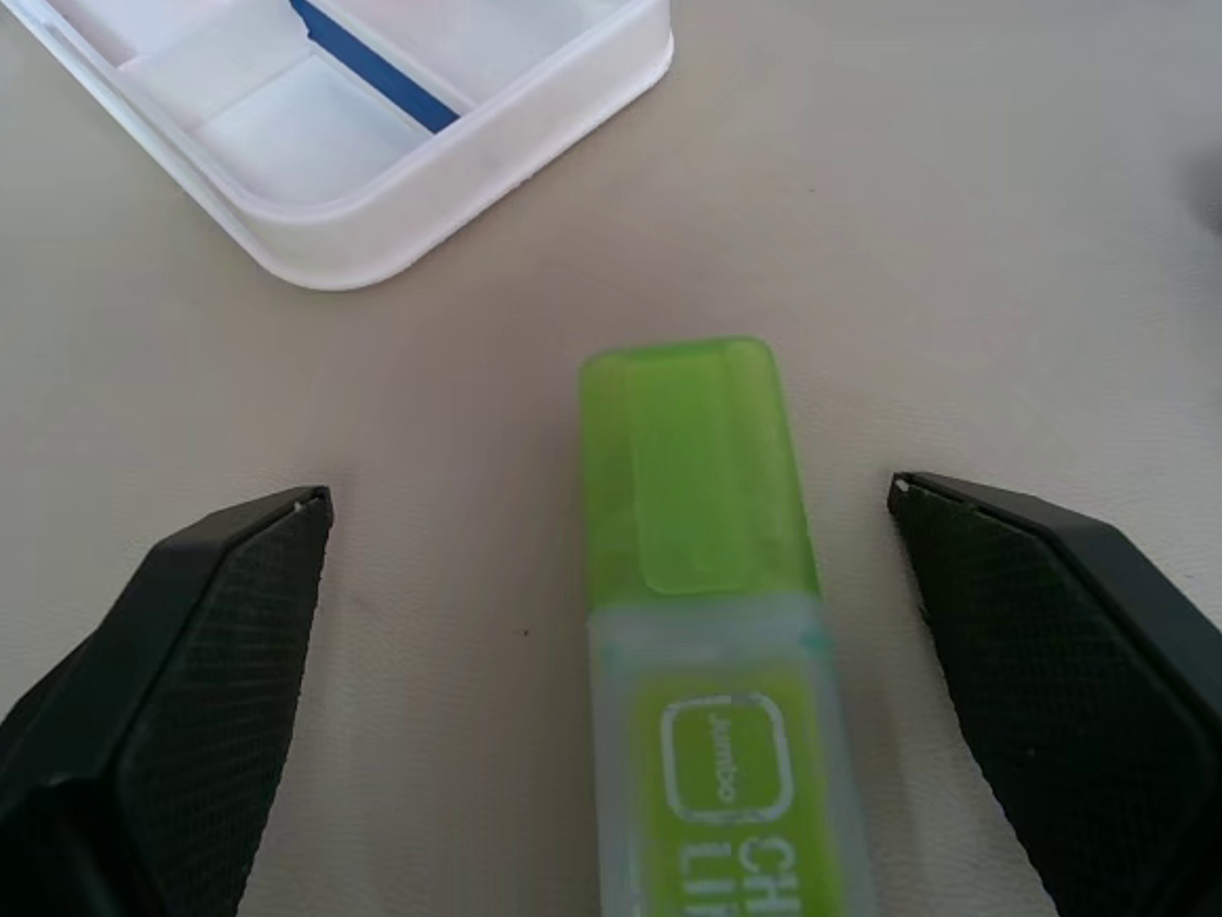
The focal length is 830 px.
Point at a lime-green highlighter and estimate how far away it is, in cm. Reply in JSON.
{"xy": [723, 781], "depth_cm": 7.1}
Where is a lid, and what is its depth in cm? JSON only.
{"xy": [696, 513], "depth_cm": 8.4}
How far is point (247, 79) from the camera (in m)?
0.149
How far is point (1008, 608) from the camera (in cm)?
7.4
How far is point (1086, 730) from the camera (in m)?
0.065
